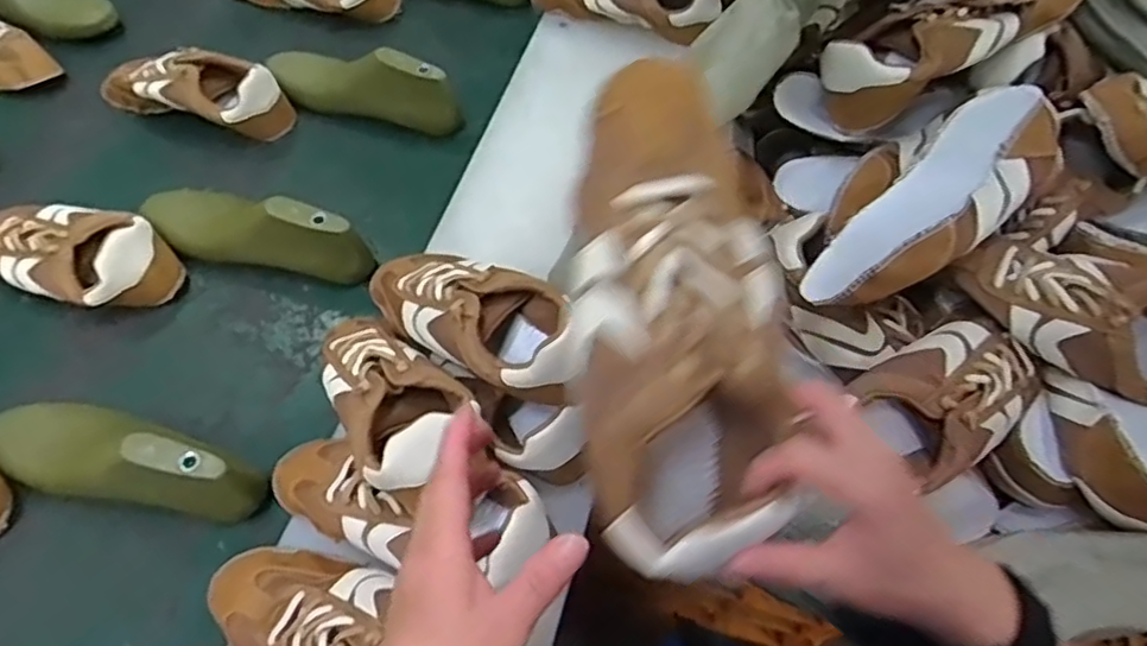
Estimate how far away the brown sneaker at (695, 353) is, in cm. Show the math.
Opposite edges: (656, 60), (701, 577)
True size parallel to the image plane ≈ 25.3 cm
Size in pixels = √((701 − 656)² + (577 − 60)²) = 519 px
Focal length ≈ 720 px
Depth = focal length × true size ÷ size in pixels = 720 × 25.3 ÷ 519 = 35.1 cm
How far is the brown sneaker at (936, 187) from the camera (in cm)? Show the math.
Opposite edges: (816, 306), (1049, 101)
True size parallel to the image plane ≈ 24.6 cm
Size in pixels = √((1049 − 816)² + (306 − 101)²) = 310 px
Depth = focal length × true size ÷ size in pixels = 720 × 24.6 ÷ 310 = 57.1 cm
